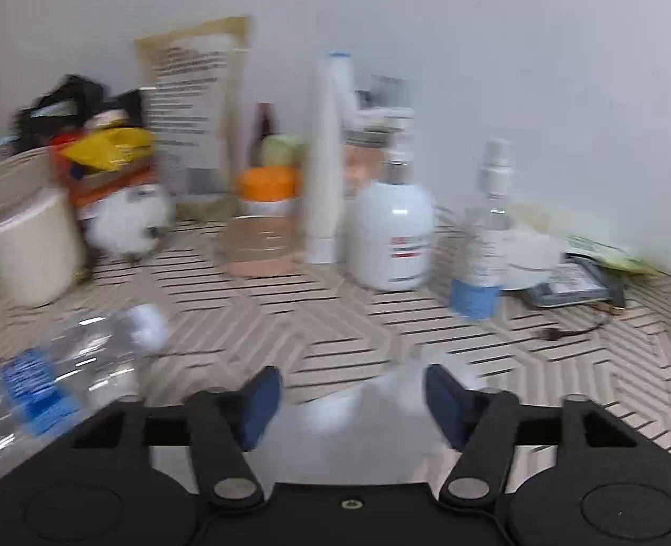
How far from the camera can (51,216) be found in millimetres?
292

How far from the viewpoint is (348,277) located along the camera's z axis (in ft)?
1.156

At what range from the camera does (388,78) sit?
0.339 meters

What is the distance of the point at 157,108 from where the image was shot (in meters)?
0.412

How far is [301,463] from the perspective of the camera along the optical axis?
19.5 cm

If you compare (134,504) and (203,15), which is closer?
(134,504)

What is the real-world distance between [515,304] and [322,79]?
24.3 centimetres

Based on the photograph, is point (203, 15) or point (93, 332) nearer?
point (93, 332)

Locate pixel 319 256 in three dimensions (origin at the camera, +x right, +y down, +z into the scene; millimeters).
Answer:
(-15, -15, 367)

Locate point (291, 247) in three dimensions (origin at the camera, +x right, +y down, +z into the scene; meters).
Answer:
(-0.039, -0.023, 0.352)

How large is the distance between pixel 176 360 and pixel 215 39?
12.27 inches

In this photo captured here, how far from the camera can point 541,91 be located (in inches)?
14.23

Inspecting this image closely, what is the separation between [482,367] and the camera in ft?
0.834

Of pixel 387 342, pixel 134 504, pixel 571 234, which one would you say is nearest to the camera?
pixel 134 504

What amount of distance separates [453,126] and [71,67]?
72.8 cm

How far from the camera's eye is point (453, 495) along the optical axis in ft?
0.173

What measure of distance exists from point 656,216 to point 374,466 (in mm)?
431

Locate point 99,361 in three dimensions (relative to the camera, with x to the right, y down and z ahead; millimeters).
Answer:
(-132, 48, 188)

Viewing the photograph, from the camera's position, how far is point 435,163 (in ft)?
1.474

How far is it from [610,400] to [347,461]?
0.617 ft

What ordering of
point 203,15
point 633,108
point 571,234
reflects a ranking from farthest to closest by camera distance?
point 203,15 → point 571,234 → point 633,108

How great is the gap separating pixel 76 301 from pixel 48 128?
0.300 meters

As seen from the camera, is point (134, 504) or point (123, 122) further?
point (123, 122)
